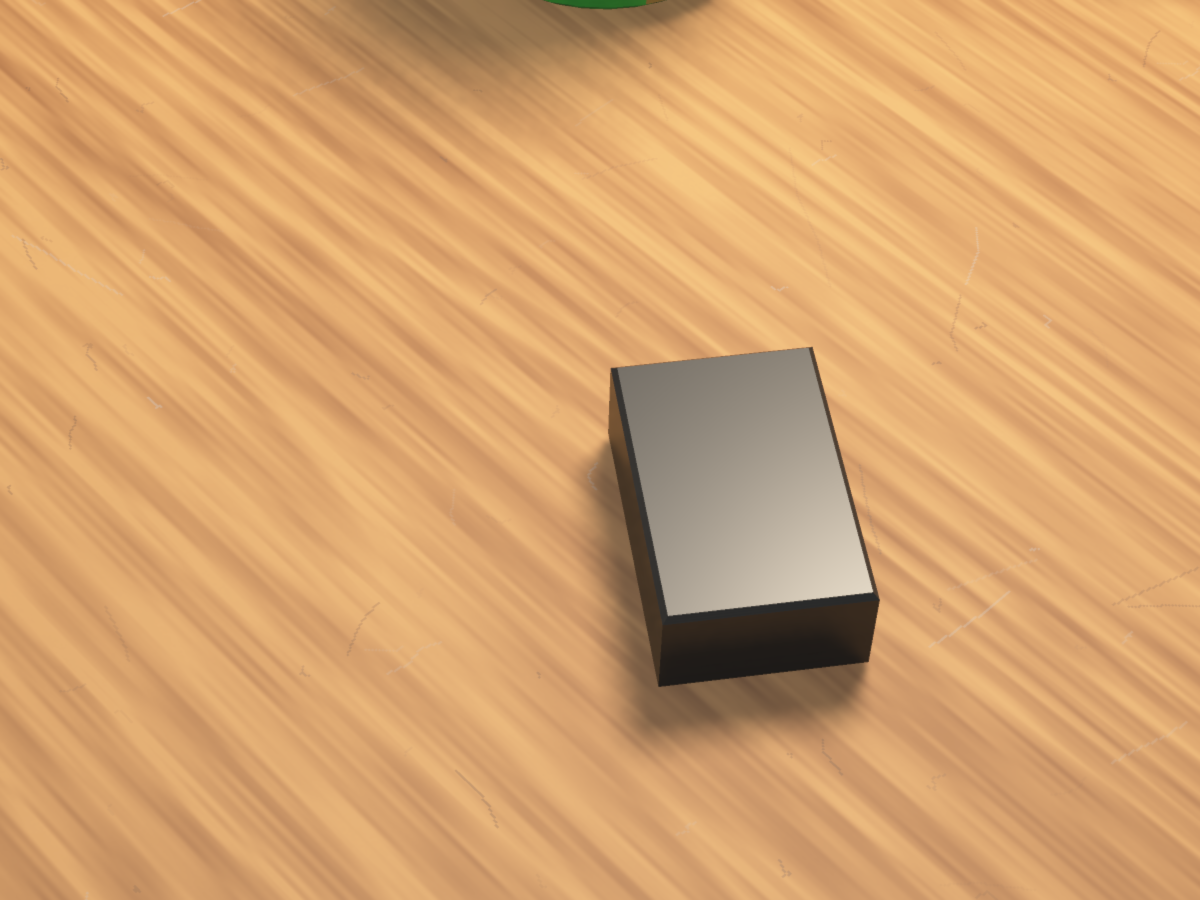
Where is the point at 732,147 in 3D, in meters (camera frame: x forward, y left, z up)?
(0.556, -0.028, 0.064)

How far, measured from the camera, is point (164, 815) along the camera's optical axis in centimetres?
45.3

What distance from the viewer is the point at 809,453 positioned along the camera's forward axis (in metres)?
0.48

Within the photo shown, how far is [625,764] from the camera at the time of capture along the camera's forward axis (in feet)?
1.51

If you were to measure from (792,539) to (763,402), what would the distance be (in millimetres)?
32

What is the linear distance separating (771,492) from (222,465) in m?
0.11

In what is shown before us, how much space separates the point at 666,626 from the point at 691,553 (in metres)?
0.01

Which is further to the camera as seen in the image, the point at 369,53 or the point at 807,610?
the point at 369,53

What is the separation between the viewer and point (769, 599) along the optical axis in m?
0.46

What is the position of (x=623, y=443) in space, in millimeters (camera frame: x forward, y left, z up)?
(483, -4, 1)

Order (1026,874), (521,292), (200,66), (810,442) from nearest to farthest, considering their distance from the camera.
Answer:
(1026,874)
(810,442)
(521,292)
(200,66)

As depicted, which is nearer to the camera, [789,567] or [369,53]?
[789,567]

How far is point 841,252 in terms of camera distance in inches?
21.18

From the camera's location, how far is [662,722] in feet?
1.53

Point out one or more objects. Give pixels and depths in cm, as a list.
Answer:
- block (740, 517): 46.8 cm

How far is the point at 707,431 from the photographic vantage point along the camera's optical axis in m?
0.48

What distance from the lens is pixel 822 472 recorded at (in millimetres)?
475

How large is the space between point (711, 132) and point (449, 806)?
17.3 cm
